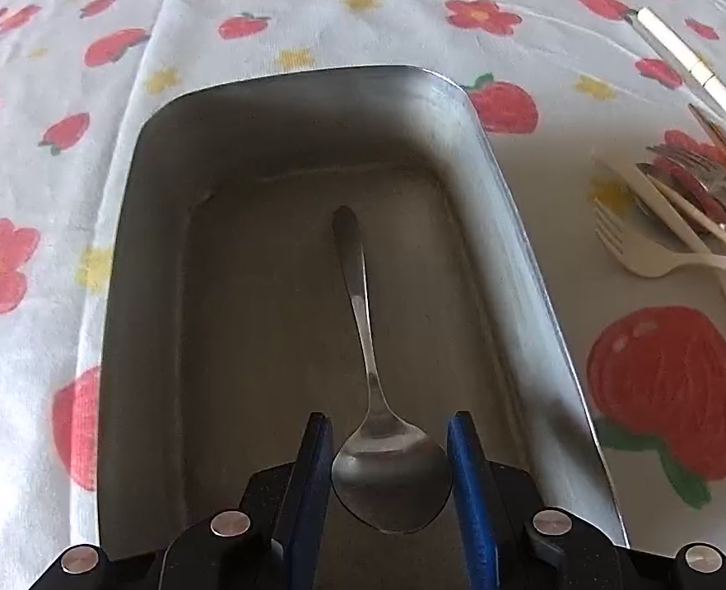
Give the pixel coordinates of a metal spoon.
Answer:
(365, 318)

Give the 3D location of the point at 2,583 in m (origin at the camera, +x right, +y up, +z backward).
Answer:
(-0.138, -0.107, -0.130)

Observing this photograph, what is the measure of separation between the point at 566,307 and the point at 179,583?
0.169 meters

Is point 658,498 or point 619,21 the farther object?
point 619,21

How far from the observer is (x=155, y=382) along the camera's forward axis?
152mm

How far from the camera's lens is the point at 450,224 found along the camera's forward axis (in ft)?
0.680

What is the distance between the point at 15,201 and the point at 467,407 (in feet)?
0.822

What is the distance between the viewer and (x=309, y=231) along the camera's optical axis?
205 millimetres

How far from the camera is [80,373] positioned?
0.175 m

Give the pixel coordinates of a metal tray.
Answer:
(500, 170)

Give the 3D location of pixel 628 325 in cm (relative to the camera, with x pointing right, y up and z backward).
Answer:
(10.6, -1.2, -18.2)

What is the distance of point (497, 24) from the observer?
0.299 metres

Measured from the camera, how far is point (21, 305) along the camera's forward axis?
19.2cm

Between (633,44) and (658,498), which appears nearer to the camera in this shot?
(658,498)

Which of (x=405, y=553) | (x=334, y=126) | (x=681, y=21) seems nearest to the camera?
(x=405, y=553)

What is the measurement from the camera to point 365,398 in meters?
0.169

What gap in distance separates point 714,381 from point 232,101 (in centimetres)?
22.3

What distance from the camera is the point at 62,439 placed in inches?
6.37

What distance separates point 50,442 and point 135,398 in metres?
0.067
